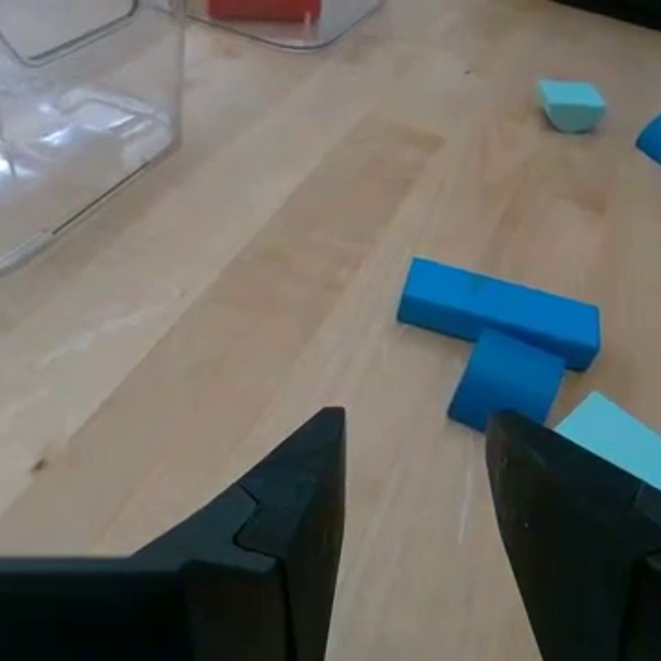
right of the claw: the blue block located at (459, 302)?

Yes

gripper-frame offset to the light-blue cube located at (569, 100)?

Right: 11.3 cm; up: 6.8 cm; forward: 27.6 cm

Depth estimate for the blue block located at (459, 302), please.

22.3 cm

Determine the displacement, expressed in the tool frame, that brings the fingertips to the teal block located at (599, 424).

Right: 6.6 cm; down: 3.4 cm; forward: 7.1 cm

